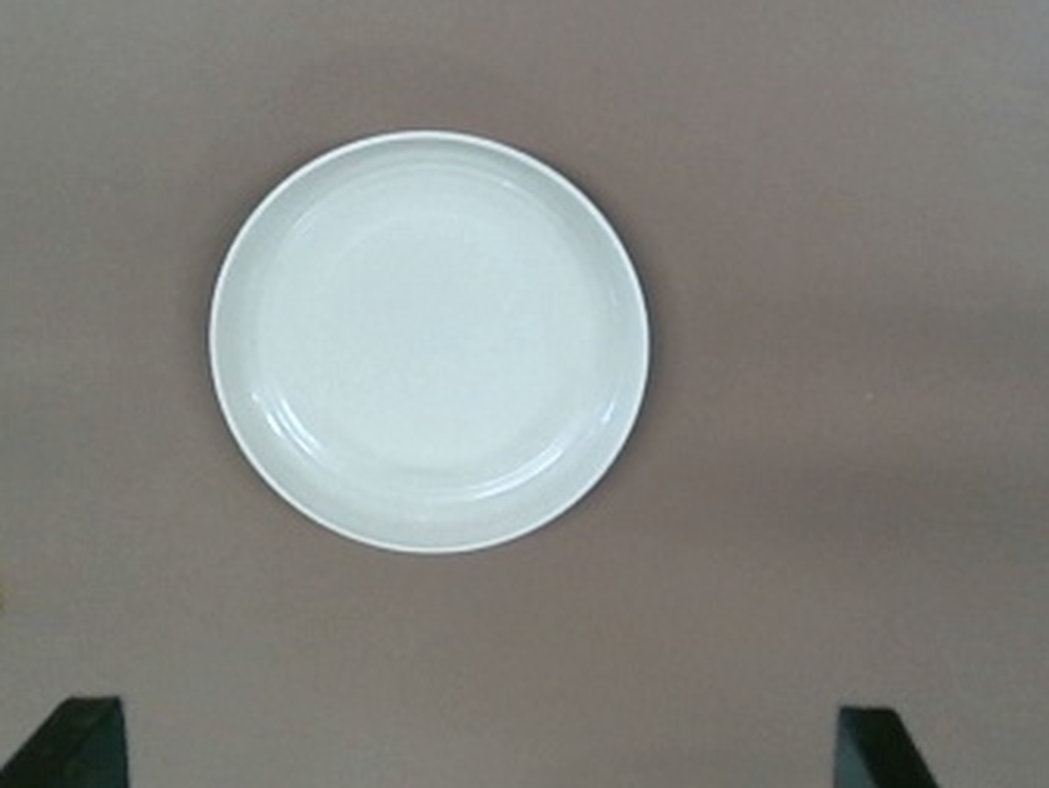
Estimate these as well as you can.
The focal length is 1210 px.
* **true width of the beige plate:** 7.9 inches.
